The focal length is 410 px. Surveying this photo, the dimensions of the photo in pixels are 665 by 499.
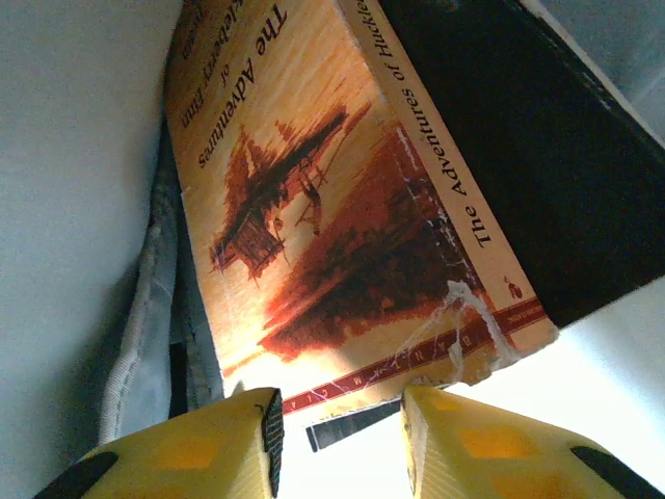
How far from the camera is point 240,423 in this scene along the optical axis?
72 millimetres

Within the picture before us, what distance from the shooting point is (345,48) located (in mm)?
97

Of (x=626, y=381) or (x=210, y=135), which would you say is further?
(x=210, y=135)

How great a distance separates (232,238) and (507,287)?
90mm

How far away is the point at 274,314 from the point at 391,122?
6.7 centimetres

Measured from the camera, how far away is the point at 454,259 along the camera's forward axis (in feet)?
0.265

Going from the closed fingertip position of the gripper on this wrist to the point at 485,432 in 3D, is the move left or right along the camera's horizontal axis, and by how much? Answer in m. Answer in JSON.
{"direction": "right", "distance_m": 0.025}

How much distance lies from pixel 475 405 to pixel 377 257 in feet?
0.122

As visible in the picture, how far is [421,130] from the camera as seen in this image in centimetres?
8.9

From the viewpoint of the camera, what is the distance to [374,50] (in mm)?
96

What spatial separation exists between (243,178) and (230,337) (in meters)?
0.054

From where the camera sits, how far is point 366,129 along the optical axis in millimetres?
94

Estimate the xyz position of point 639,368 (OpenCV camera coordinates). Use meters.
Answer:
(0.087, 0.034, 0.115)

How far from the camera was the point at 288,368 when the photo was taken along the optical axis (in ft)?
0.381

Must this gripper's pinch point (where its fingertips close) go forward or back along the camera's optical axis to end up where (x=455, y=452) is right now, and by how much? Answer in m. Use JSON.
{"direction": "back", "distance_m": 0.032}

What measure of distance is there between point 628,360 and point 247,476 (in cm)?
11.3

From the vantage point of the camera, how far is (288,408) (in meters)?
0.116

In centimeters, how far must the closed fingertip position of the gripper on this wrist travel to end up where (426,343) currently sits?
2.6

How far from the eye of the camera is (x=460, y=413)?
7.4cm

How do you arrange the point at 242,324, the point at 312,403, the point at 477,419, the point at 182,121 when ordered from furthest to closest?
the point at 182,121 > the point at 242,324 > the point at 312,403 > the point at 477,419

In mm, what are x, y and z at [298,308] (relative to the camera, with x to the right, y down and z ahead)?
(-11, 17, 117)

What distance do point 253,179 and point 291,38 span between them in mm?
42

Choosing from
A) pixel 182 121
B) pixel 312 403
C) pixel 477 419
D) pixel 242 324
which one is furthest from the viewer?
pixel 182 121

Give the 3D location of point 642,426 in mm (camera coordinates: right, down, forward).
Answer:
(88, 51, 114)

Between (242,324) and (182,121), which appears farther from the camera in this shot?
(182,121)

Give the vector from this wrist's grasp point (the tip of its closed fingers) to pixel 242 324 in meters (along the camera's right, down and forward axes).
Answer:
(-0.031, -0.011, 0.039)

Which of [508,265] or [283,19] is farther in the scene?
[283,19]
